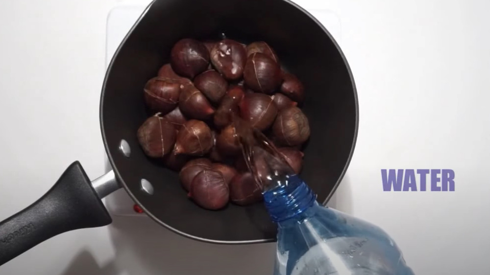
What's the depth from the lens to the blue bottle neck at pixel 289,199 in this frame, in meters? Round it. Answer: 0.41
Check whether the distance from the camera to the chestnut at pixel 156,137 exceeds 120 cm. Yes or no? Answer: No
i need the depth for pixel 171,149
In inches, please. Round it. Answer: 19
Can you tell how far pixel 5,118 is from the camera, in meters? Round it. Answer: 0.54
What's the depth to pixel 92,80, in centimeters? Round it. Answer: 54
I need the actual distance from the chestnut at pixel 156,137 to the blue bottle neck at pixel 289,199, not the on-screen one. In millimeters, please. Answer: 117
